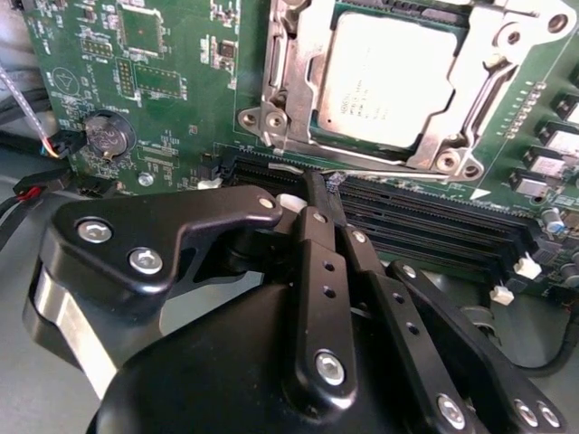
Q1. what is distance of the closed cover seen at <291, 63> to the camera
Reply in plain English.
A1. 126 mm.

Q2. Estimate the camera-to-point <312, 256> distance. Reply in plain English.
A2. 93 mm or so.

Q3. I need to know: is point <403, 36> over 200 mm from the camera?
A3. no

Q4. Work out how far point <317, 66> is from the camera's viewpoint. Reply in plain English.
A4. 125 mm.

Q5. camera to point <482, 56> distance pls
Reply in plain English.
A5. Around 113 mm.

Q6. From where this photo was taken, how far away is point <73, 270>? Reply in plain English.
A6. I'd say 68 mm.

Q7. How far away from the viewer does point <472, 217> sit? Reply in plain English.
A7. 158 mm or so.

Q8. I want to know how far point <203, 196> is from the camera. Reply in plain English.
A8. Close to 100 mm.

